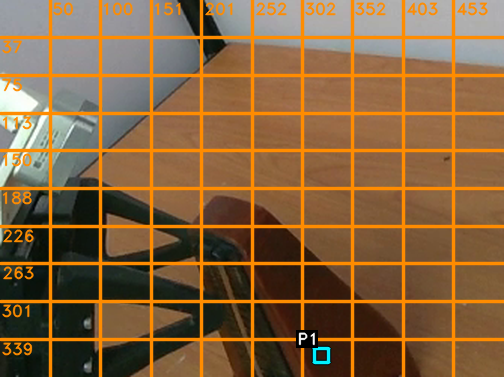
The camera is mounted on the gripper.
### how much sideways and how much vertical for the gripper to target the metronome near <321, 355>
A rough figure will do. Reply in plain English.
Roughly 2 cm to the right and 18 cm down.

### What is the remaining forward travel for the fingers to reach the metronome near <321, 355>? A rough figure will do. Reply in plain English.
Looks like 15 cm.

